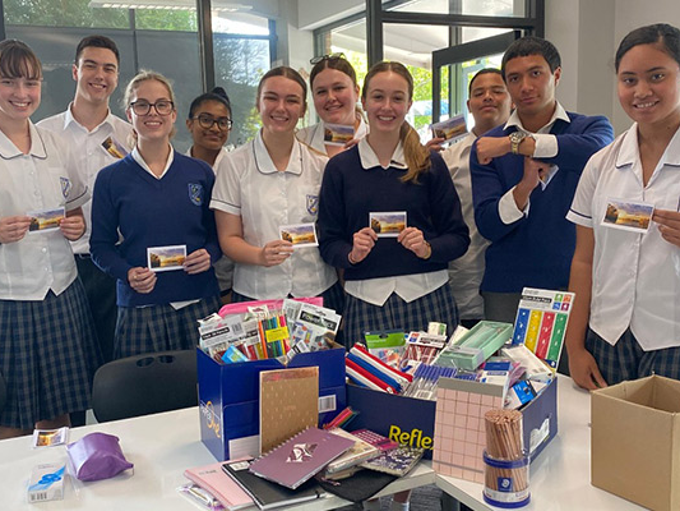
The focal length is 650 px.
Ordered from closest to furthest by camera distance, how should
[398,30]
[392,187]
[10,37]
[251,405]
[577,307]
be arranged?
[251,405]
[577,307]
[392,187]
[10,37]
[398,30]

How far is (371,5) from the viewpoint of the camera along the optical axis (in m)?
5.46

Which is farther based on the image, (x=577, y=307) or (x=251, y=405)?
(x=577, y=307)

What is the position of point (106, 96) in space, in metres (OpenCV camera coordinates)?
(-1.11, -0.75, 3.07)

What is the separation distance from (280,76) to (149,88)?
1.71 feet

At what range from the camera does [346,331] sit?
2.62 meters

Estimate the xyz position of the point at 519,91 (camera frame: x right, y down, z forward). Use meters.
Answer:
(0.71, -0.65, 2.55)

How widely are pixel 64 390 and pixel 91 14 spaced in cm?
326

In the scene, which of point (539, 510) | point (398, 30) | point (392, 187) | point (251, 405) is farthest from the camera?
point (398, 30)

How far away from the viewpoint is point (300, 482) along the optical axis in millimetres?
1339

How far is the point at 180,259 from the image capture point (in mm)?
2532

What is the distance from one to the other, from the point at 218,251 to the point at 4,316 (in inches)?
33.5

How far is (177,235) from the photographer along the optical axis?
258 centimetres

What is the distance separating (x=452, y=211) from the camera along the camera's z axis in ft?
8.40

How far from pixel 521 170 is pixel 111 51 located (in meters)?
1.97

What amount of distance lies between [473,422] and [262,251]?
1.30m

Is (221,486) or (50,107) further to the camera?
(50,107)

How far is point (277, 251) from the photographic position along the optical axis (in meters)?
2.45

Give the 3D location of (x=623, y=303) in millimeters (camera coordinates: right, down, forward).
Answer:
(816, 138, 1854)

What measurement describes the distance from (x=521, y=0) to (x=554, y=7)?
1.08ft

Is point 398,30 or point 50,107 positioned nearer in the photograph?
point 50,107

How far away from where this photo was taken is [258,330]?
157cm

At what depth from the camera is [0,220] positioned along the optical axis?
248cm
